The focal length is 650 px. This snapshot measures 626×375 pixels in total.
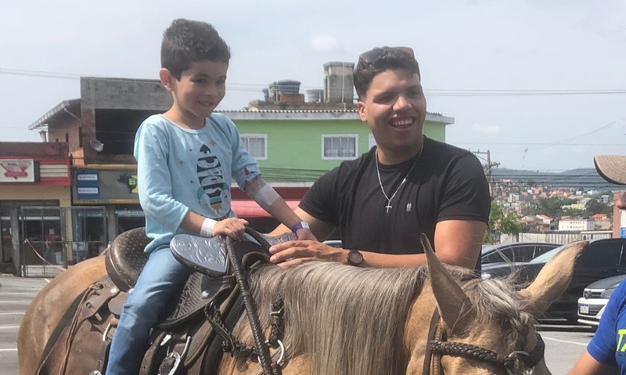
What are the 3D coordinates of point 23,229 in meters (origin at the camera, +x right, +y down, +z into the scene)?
(-11.11, 1.62, 25.08)

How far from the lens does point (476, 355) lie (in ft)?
5.79

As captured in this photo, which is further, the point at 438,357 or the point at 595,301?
the point at 595,301

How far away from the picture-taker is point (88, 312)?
3424 mm

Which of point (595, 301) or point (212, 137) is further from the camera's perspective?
point (595, 301)

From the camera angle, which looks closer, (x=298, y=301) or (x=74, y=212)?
(x=298, y=301)

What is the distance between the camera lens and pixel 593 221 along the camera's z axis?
221 ft

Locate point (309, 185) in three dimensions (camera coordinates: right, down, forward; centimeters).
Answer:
(-15, -10, 2772)

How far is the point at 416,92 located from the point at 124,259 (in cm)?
169

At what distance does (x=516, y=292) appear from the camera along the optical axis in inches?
77.1

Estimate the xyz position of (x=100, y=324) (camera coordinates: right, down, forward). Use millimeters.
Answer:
(-1078, 695, 3314)

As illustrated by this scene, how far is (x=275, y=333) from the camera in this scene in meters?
2.29

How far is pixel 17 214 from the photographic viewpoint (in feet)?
82.9

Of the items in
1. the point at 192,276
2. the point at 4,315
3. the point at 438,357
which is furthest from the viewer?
the point at 4,315

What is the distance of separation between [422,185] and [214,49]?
1101 millimetres

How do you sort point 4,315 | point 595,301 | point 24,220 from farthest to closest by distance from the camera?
1. point 24,220
2. point 4,315
3. point 595,301

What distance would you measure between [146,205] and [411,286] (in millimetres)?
1227

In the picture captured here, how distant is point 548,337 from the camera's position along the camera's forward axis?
11477 mm

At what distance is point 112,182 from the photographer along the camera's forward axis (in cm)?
2631

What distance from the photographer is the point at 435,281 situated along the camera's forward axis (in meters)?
1.77

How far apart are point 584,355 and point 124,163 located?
26.0m

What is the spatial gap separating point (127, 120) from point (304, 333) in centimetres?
2874

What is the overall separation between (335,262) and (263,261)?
37 cm
